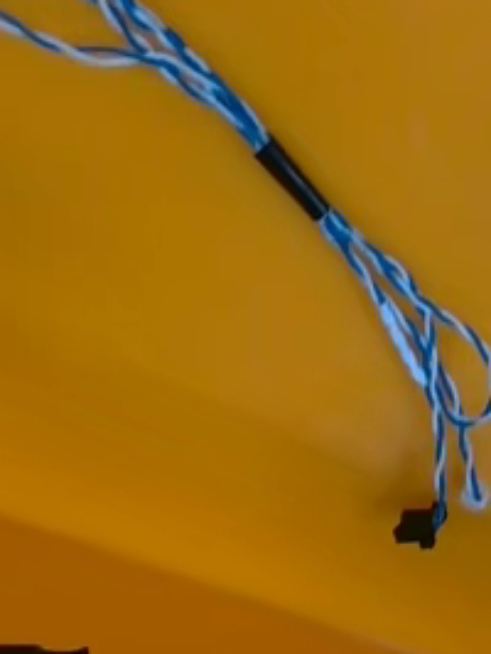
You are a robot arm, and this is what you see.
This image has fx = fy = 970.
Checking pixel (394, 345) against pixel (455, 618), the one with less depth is pixel (394, 345).
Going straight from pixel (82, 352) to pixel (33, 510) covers 4.3 centimeters.
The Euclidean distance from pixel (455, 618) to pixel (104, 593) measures 8.8 centimeters.
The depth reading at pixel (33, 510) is 23.5 centimeters.
